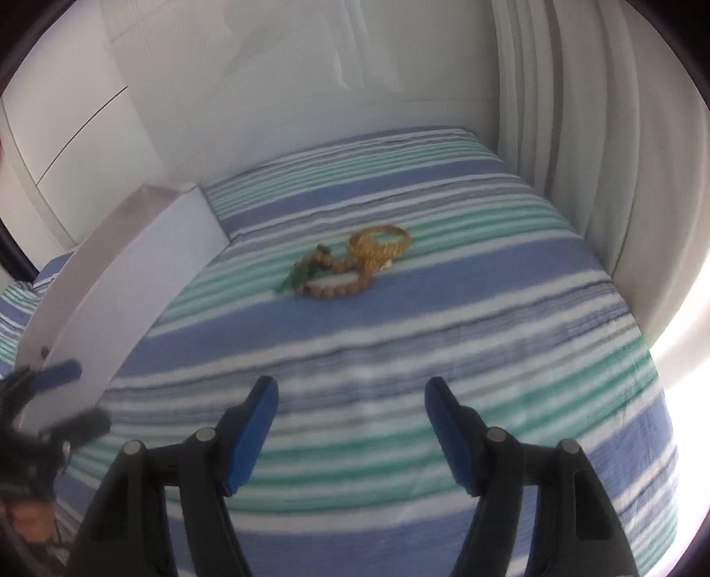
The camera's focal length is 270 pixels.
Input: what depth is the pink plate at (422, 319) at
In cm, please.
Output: Not in frame
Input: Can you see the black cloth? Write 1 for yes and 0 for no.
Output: 0
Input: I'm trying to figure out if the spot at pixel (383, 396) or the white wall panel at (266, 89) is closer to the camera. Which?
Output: spot at pixel (383, 396)
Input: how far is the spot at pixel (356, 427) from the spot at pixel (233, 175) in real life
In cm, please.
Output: 54.4
